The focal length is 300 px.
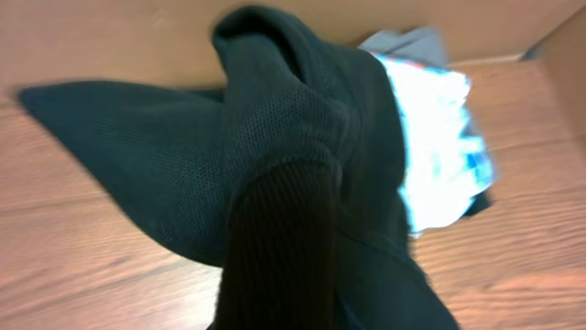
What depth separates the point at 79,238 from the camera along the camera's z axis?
1.341 feet

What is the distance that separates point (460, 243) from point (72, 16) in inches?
23.16

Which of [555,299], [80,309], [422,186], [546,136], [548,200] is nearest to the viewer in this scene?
[422,186]

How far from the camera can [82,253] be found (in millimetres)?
404

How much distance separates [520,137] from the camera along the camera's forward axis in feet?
1.686

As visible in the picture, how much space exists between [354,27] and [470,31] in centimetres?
21.3

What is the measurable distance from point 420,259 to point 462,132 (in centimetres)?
19.5

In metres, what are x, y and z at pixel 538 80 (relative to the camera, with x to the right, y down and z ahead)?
(0.470, -0.158, 0.556)

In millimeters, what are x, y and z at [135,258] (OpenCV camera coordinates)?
(-214, 131, 407)

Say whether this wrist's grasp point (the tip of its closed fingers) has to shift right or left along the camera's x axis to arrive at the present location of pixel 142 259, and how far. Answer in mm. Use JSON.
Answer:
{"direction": "left", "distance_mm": 204}

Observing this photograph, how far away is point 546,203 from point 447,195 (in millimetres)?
283

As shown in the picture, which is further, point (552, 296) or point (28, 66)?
point (552, 296)

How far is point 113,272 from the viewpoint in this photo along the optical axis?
400 mm

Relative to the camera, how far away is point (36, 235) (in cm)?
40.6

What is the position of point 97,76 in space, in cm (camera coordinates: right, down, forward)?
(-28.1, -12.7, 42.9)

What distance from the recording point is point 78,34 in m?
0.352

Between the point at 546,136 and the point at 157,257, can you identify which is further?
the point at 546,136

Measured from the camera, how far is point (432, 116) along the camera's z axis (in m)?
0.363

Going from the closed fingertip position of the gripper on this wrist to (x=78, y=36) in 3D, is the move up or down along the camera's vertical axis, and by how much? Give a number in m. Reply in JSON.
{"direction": "up", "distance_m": 0.188}

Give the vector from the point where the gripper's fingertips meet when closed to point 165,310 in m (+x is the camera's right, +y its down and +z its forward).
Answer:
(-0.166, 0.160, 0.296)

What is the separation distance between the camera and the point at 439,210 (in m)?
0.336

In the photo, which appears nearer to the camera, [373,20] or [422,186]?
[422,186]

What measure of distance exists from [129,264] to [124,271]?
0.44 inches

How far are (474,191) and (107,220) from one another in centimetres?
48.3

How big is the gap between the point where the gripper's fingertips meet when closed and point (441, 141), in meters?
0.320

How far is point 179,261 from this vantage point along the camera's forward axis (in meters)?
0.411

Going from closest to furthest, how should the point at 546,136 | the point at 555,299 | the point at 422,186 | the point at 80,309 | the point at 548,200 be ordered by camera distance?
the point at 422,186
the point at 80,309
the point at 555,299
the point at 548,200
the point at 546,136
